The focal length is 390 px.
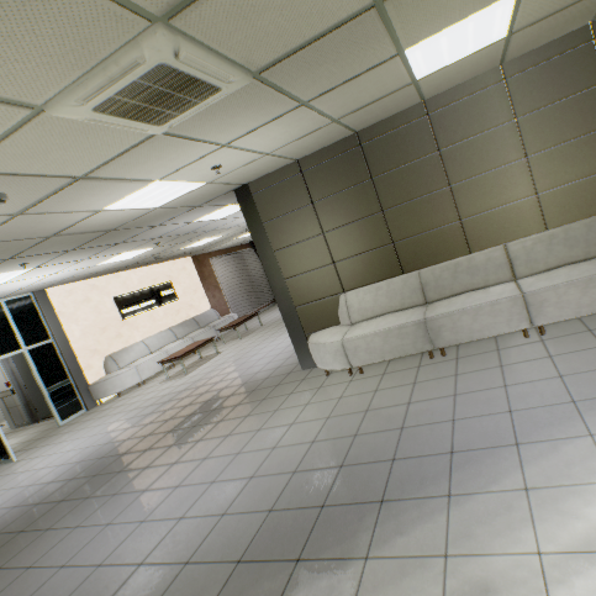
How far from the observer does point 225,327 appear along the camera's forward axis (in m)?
13.1

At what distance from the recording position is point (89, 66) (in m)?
2.31

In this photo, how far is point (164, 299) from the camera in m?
14.0

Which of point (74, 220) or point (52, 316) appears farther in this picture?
point (52, 316)

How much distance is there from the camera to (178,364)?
12689 mm

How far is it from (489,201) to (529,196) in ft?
1.65

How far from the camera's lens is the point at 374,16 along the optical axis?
2.71 m

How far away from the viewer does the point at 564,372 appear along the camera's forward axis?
141 inches

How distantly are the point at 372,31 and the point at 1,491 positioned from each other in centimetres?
824

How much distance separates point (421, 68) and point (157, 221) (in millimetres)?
4949

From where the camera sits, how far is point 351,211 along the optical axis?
5982mm

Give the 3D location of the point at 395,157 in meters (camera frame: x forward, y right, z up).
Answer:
(5.54, 1.41, 2.01)

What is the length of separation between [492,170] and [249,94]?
11.5 ft

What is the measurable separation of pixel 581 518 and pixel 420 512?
959 mm

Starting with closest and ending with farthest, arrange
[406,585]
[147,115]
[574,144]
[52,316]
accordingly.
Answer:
[406,585]
[147,115]
[574,144]
[52,316]

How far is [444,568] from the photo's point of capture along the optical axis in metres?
2.16

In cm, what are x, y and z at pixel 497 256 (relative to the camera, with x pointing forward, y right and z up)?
(516, 274, 57)

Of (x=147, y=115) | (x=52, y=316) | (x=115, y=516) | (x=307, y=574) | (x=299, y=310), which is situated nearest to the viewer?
(x=307, y=574)

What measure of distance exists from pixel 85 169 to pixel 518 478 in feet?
14.2

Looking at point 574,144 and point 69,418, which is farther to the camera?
point 69,418

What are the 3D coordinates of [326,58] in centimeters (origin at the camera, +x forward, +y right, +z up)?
(311, 24, 189)

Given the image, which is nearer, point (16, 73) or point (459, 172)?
point (16, 73)

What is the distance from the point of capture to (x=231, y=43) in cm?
251
